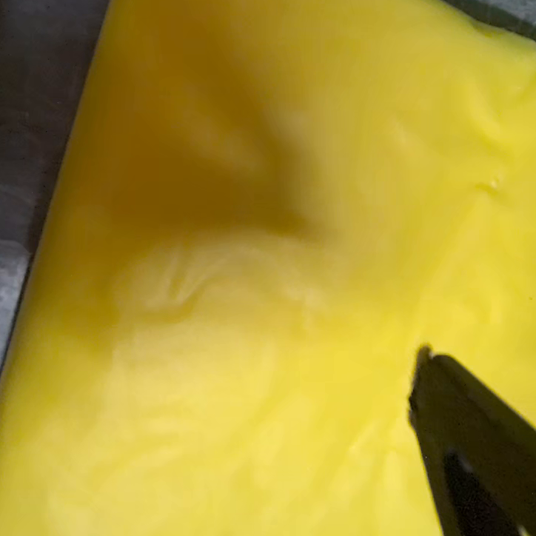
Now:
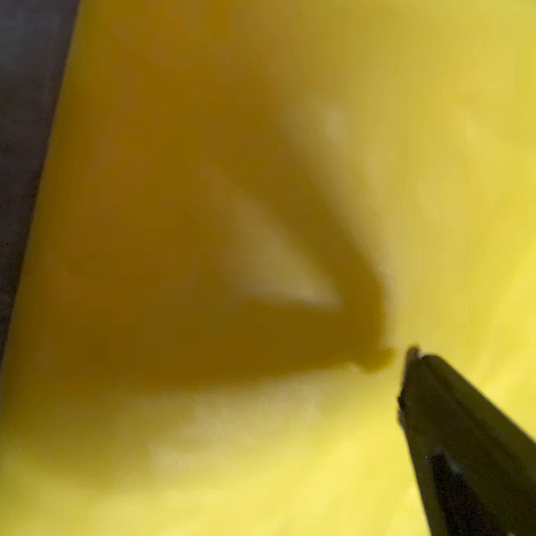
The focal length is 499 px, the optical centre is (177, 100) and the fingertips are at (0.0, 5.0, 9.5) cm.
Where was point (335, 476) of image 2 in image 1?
[288, 424]
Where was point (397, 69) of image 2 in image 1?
[348, 88]
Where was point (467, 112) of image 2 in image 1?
[401, 123]
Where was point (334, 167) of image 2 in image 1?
[296, 162]
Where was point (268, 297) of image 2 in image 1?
[237, 263]
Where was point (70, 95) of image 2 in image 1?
[92, 91]
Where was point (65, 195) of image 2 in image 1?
[82, 170]
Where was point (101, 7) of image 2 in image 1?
[121, 23]
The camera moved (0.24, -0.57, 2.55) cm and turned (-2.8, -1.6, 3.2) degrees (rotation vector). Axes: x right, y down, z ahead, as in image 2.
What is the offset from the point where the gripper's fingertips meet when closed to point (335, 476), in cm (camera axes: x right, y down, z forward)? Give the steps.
In image 1: (288, 424)
Lens distortion: small
With the camera's turn undone = (288, 424) rotated by (2.8, 1.6, -3.2) degrees = (316, 386)
Parallax in y = 386 − 476 = -90 px
Pixels from centre = 386 − 100 = 286 px
Depth = (focal length × move down − pixels from centre × move ahead) / parallax = (499 × (-0.57) − 286 × 2.55) / (-90) = (-284.43 − 729.3) / (-90) = -1013.73 / (-90) = 11.3 cm
Right of the camera ≈ 3.6 cm
Down from the camera ≈ 8.0 cm
From the fingertips = (right, down, depth) − fingertips = (3.6, 8.0, 11.3) − (0.0, 5.0, 9.5) = (3.6, 3.0, 1.8) cm
Between the fingers? no
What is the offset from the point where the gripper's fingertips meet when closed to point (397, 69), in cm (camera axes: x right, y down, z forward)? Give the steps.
In image 1: (348, 88)
Lens distortion: small
With the camera's turn undone = (348, 88) rotated by (2.8, 1.6, -3.2) degrees = (363, 53)
Parallax in x = 363 − 397 = -34 px
Pixels from centre = 363 − 177 = 186 px
Depth = (focal length × move right − pixels from centre × move ahead) / parallax = (499 × 0.24 − 186 × 2.55) / (-34) = (119.76 − 474.3) / (-34) = -354.54 / (-34) = 10.4 cm
Right of the camera = (x − centre x) × depth / focal length = (397 − 177) × 10.4 / 499 = 4.6 cm
Down from the camera = (y − centre y) × depth / focal length = (69 − 100) × 10.4 / 499 = -0.6 cm
From the fingertips = (right, down, depth) − fingertips = (4.6, -0.6, 10.4) − (0.0, 5.0, 9.5) = (4.6, -5.6, 0.9) cm
Between the fingers? no
